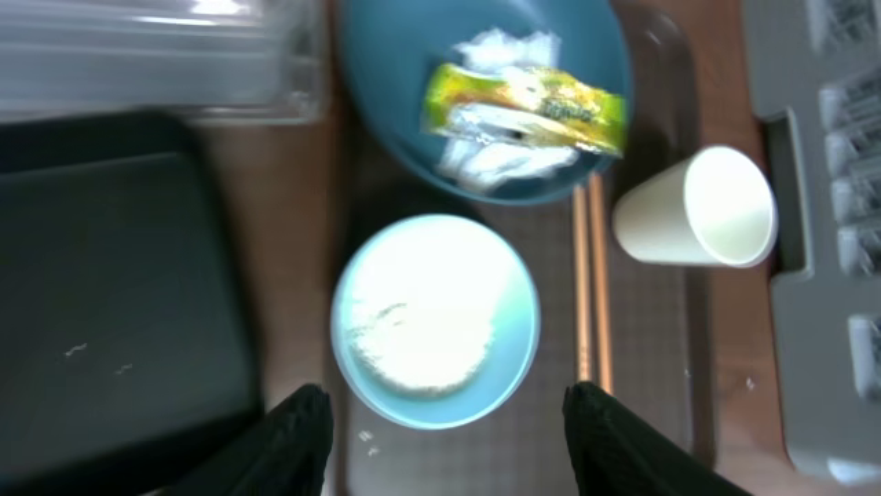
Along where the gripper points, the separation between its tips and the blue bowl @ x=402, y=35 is 0.27m.
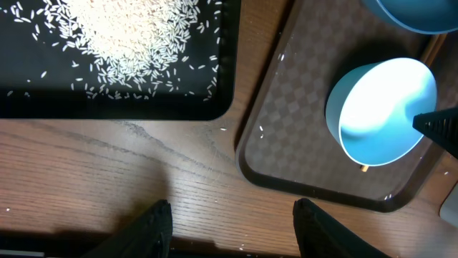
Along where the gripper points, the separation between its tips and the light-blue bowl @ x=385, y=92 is 0.20m.
